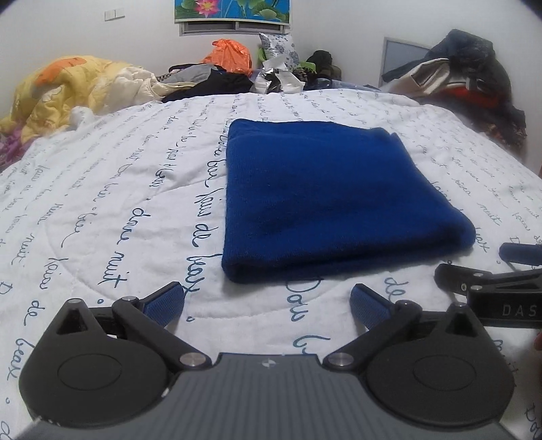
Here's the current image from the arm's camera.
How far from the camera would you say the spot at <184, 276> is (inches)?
6.3 inches
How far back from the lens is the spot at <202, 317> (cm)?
13.7 centimeters
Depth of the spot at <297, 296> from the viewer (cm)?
15.0 centimeters
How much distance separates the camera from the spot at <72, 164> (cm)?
31.5 centimeters
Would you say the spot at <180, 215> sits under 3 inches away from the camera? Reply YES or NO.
NO
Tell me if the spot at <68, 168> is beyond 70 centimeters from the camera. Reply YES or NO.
NO
